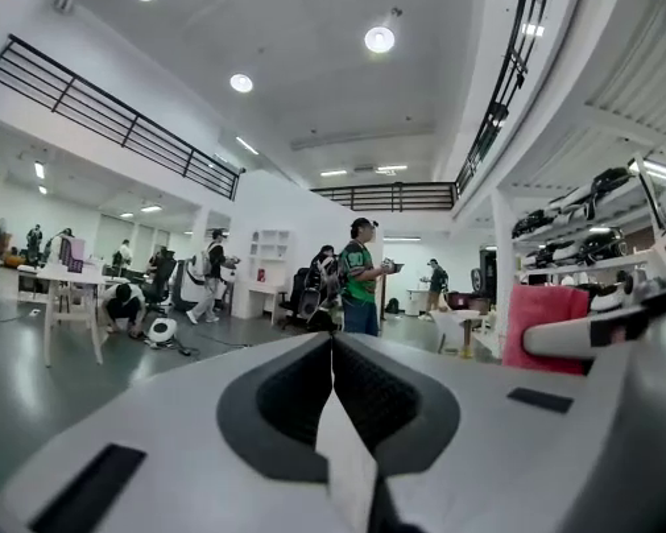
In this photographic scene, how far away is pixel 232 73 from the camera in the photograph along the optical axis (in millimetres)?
2910

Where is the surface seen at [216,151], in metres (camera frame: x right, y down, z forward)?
(-2.960, -2.838, 4.044)

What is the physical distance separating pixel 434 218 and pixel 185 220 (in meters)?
6.485

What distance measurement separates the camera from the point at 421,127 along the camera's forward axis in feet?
15.429

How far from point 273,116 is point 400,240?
506.9cm

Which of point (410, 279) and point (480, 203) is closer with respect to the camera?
point (480, 203)

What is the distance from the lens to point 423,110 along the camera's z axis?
13.230ft

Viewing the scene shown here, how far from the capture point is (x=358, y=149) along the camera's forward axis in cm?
584.0

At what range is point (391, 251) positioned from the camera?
527.2 centimetres

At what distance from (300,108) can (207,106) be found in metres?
2.444

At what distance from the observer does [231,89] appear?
3307mm

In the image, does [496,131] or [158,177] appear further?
[158,177]

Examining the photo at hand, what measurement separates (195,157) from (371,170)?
5278mm

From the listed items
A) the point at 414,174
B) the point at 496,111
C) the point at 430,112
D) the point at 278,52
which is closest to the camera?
the point at 496,111

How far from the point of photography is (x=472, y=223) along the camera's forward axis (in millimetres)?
4186

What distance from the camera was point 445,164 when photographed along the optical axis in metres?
5.079

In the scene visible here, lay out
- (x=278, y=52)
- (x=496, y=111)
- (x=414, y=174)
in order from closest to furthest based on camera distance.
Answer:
(x=496, y=111) → (x=278, y=52) → (x=414, y=174)

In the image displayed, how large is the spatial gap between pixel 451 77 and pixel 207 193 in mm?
6118

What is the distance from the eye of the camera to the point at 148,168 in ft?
8.599

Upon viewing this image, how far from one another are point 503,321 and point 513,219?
144.6cm

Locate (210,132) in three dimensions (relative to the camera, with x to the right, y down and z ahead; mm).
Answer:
(-3023, -3176, 3686)

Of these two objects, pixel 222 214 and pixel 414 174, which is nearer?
pixel 222 214

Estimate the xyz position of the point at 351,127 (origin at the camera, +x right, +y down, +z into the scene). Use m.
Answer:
(0.577, -4.113, 5.022)
